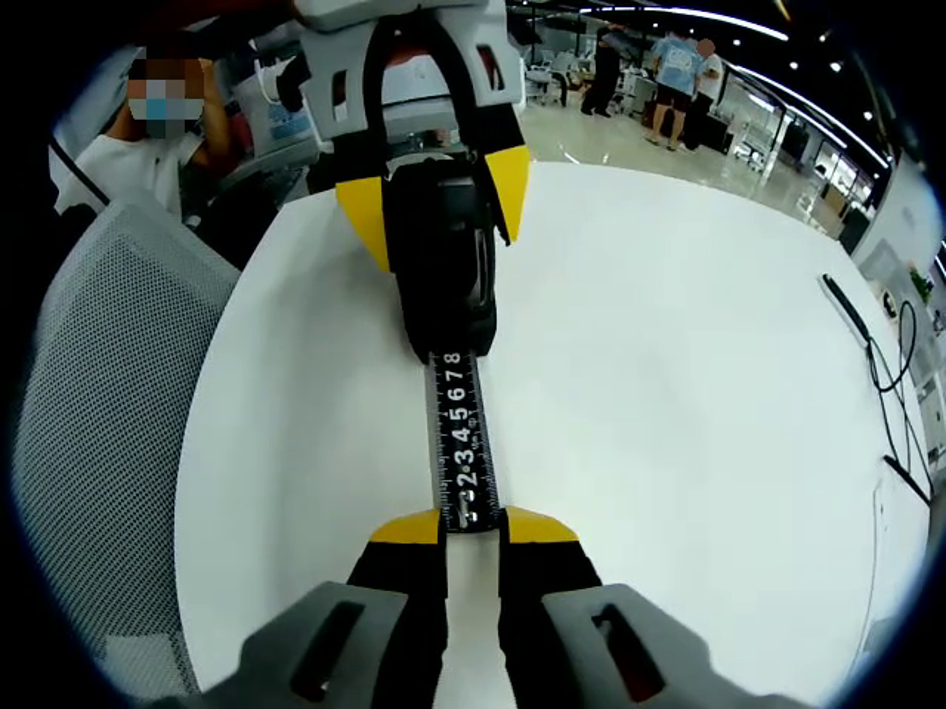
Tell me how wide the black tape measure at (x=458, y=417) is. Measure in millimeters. 22 mm
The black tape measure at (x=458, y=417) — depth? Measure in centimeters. 14.0 cm
